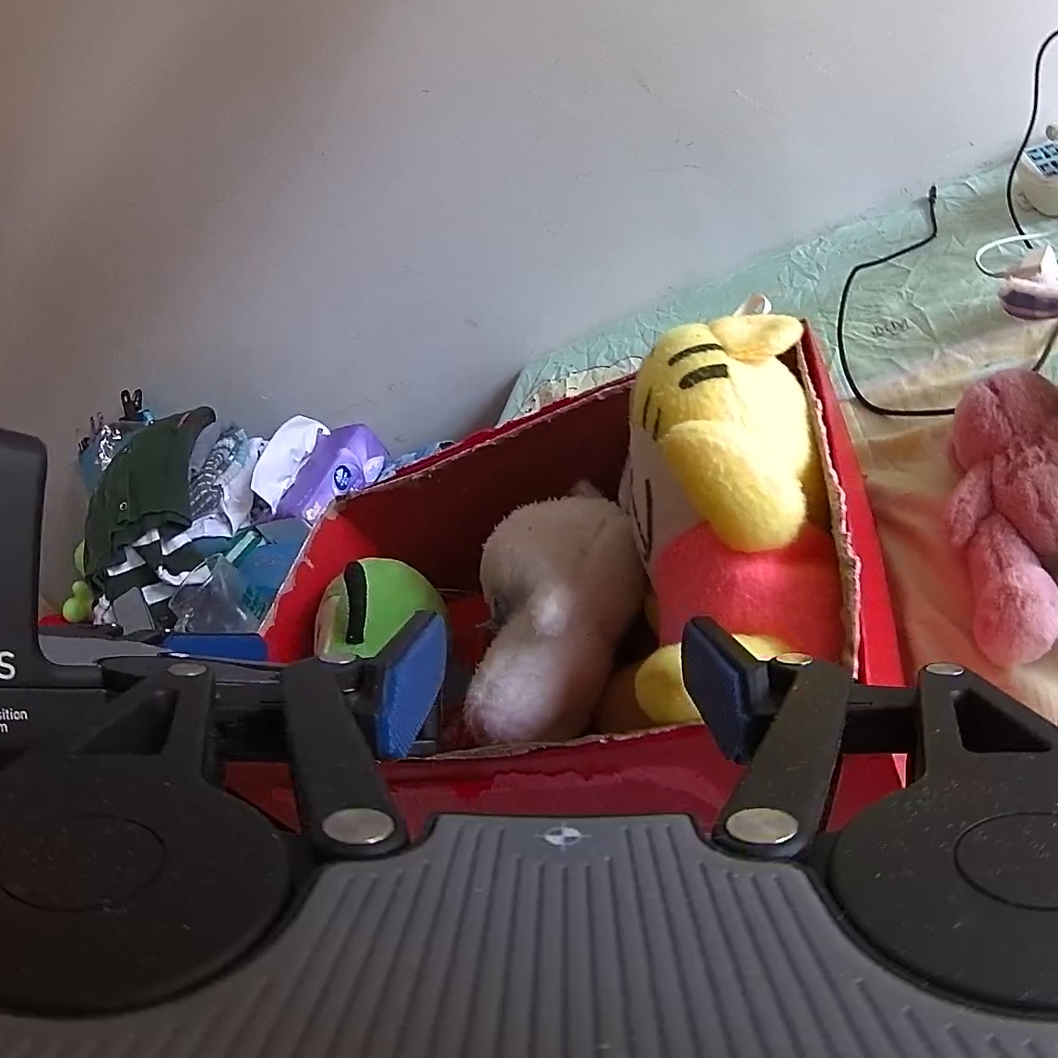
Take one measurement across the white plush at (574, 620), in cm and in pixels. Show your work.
Actual size ≈ 5.7 cm
Edge pixels: (492, 611), (627, 626)
Apparent size = √((627 − 492)² + (626 − 611)²) = 136 px
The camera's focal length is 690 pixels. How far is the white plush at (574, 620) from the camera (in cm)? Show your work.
Depth = focal length × actual size / apparent size = 690 × 5.7 / 136 = 28.9 cm
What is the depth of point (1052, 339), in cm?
34.2
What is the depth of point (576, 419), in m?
0.333
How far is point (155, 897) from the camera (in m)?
0.041
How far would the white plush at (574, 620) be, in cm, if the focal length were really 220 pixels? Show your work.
Depth = focal length × actual size / apparent size = 220 × 5.7 / 136 = 9.2 cm
